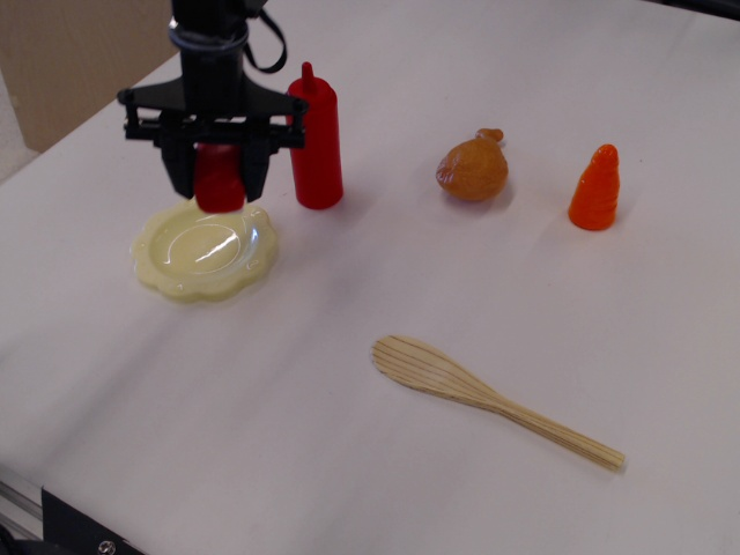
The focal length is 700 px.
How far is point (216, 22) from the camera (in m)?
0.340
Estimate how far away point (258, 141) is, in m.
0.398
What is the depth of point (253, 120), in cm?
41.3
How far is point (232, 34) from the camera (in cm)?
35.3
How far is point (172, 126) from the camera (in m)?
0.396
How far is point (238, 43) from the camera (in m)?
0.352
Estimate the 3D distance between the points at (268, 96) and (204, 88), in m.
0.041
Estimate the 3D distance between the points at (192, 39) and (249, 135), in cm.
6.8
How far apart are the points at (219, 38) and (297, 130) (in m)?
0.076
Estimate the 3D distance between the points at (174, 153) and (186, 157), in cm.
1.0
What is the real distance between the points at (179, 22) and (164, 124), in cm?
6.6
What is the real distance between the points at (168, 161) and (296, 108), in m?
0.081
